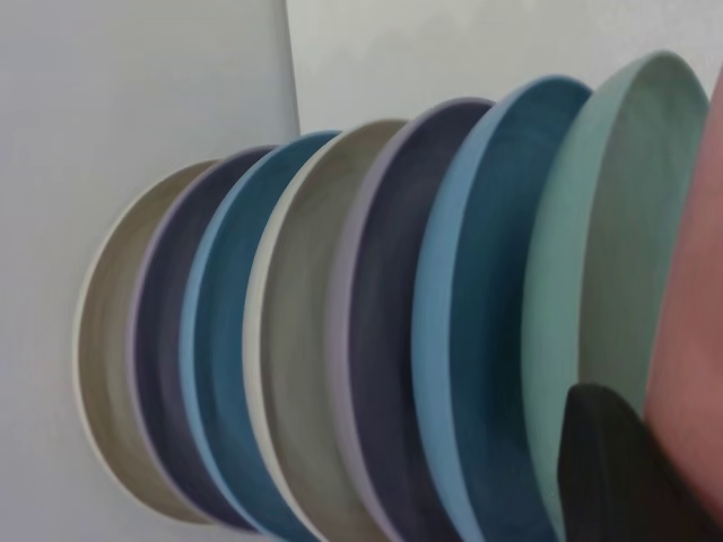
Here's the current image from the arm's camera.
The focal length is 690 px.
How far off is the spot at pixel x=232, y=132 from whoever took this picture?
44.6 centimetres.
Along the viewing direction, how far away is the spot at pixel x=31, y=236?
33.1 centimetres.
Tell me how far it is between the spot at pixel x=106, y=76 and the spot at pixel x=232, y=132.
8.9 centimetres.
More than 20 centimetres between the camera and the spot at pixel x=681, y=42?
Yes.
